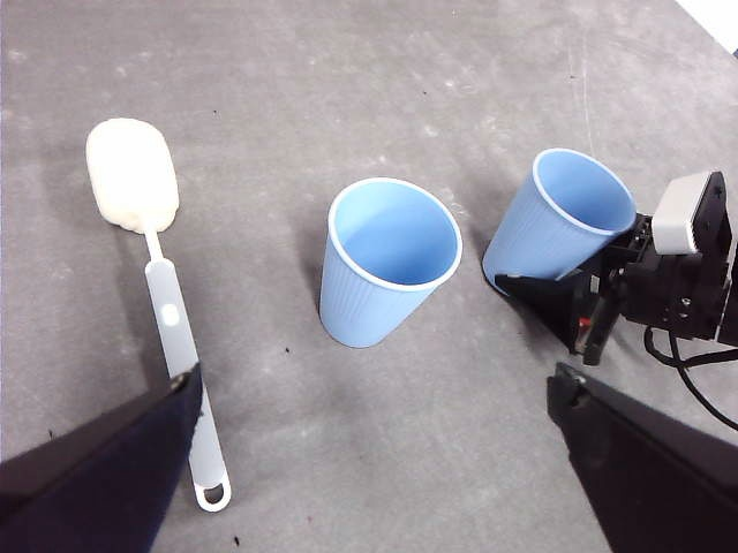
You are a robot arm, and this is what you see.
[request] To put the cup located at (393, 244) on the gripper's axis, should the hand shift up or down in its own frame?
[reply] For pointing at the cup located at (393, 244), the required vertical shift in gripper coordinates is down.
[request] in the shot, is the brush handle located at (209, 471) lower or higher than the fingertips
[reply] The brush handle located at (209, 471) is lower in the shot.
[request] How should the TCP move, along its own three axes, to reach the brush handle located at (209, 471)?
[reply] Go 9.9 cm left, 14.5 cm down and 13.6 cm forward.
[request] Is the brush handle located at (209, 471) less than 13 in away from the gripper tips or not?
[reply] yes
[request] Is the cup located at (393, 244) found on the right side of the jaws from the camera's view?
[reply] yes
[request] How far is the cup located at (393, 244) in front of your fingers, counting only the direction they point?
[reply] About 24.5 cm, forward only.
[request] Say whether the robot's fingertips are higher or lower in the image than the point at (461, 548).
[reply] In the image, the robot's fingertips appear higher than the point at (461, 548).
